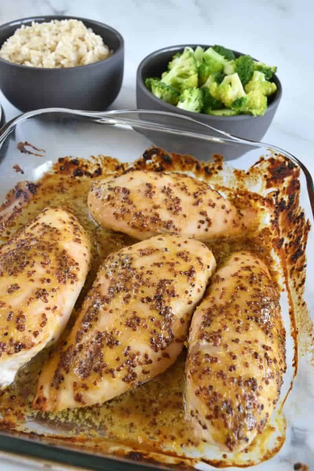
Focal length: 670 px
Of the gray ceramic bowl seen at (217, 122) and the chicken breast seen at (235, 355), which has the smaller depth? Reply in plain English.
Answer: It looks like the chicken breast is nearer.
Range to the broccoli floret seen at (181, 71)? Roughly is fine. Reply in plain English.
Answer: About 64 centimetres from the camera.
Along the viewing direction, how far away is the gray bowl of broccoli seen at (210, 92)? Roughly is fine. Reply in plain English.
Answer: Estimated at 61 centimetres.
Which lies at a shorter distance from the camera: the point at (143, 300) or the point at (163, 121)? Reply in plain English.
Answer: Closer: the point at (143, 300)
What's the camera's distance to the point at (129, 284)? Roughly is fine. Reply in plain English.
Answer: About 47 centimetres from the camera.
